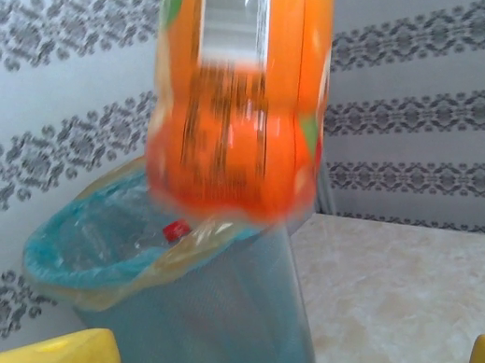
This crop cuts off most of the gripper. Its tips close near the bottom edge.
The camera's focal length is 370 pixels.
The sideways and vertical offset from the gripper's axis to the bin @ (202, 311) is 79 millimeters left and 143 millimeters down.
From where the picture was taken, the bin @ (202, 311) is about 320 millimeters away.
